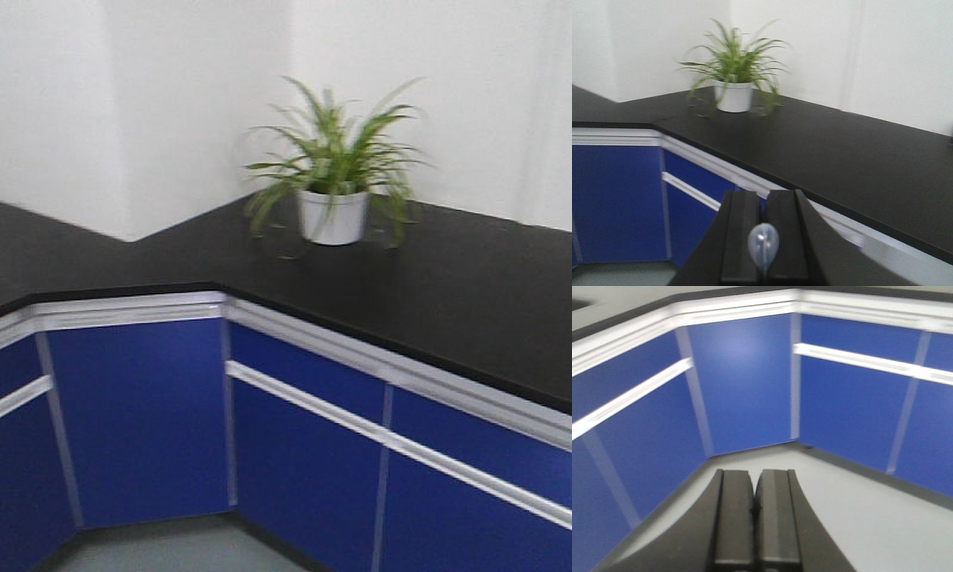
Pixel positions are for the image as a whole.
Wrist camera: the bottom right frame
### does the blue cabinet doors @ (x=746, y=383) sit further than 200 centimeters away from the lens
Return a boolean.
False

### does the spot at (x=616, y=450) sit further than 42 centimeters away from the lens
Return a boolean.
True

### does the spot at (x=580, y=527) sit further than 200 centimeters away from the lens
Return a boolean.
False

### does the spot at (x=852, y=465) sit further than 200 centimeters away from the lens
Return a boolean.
False

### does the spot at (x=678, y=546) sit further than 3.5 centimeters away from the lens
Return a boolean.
True

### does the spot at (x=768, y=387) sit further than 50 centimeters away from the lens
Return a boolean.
True

